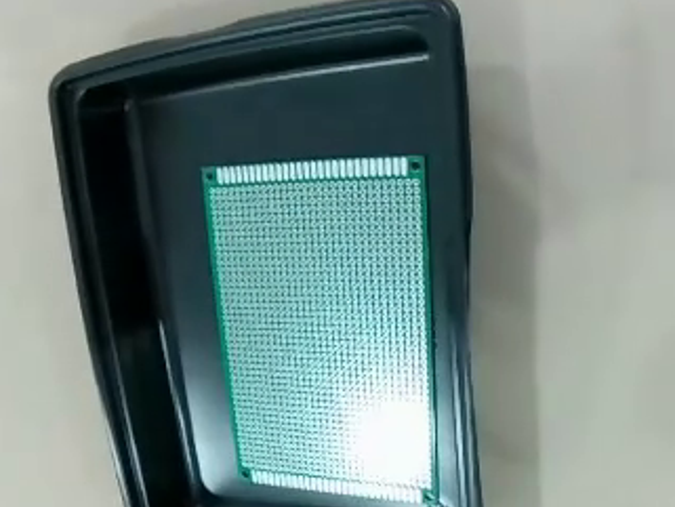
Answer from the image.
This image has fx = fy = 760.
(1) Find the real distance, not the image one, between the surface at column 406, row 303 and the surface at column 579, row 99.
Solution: 0.08 m
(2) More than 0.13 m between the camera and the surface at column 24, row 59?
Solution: yes
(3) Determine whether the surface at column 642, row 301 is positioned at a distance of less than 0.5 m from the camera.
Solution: yes
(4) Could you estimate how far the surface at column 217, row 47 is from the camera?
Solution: 0.22 m
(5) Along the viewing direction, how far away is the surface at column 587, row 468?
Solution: 0.23 m
